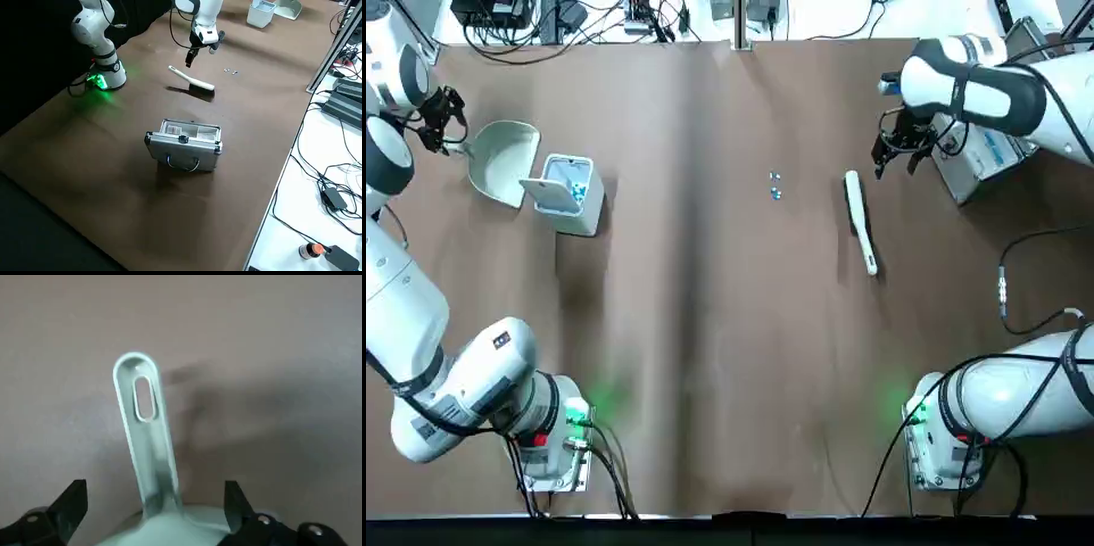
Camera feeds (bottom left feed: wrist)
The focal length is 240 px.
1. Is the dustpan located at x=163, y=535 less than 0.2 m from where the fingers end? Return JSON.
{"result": true}
